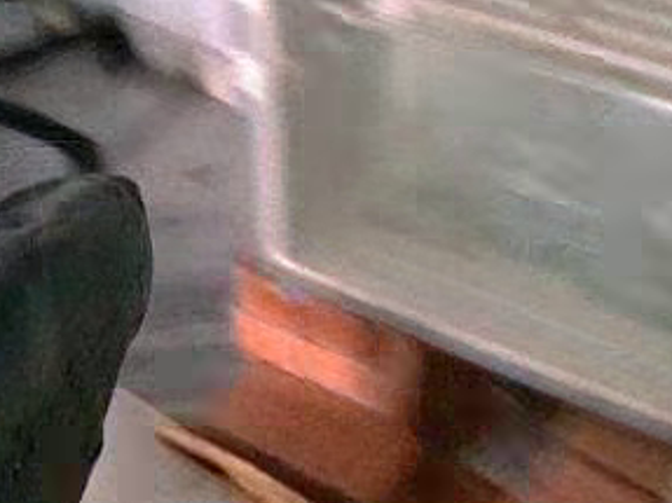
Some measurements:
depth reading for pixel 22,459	2.9 inches
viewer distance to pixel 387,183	34.7 inches
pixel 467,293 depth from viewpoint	32.5 inches
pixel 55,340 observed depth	3.1 inches
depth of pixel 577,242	31.1 inches
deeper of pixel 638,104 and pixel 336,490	Pixel 336,490
